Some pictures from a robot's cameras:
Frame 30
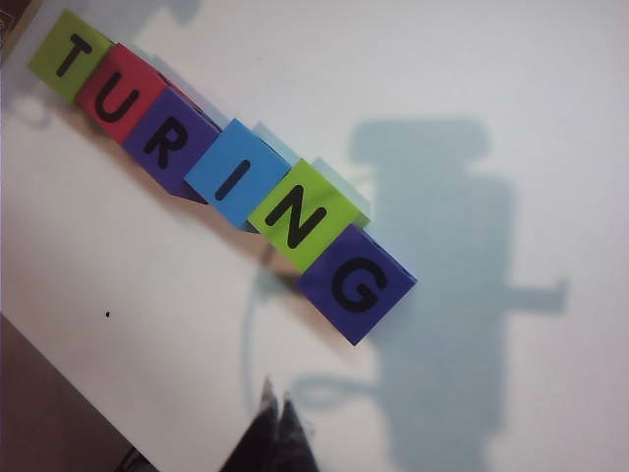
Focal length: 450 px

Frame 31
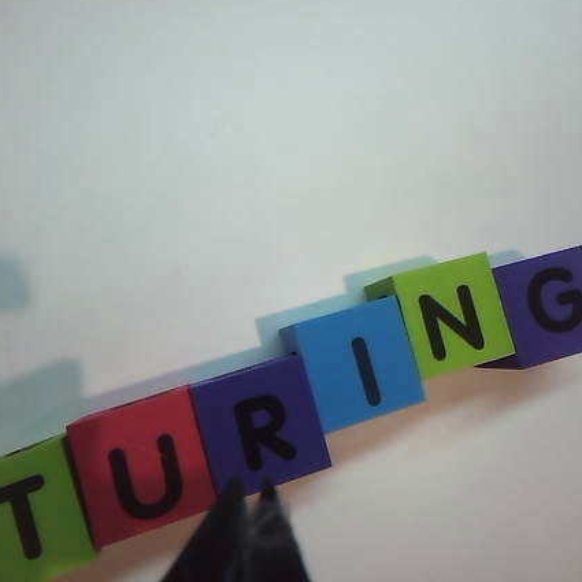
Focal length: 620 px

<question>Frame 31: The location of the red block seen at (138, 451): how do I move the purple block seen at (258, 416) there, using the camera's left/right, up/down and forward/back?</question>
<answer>Left by 1.9 in, then down by 0.4 in, then back by 0.4 in</answer>
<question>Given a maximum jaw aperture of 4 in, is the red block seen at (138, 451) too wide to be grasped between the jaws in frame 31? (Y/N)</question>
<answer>N</answer>
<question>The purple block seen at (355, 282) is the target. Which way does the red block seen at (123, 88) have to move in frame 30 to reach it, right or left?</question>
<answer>Right</answer>
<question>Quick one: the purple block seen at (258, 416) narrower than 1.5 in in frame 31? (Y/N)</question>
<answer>N</answer>
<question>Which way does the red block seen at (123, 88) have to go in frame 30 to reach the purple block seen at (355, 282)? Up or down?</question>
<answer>Down</answer>
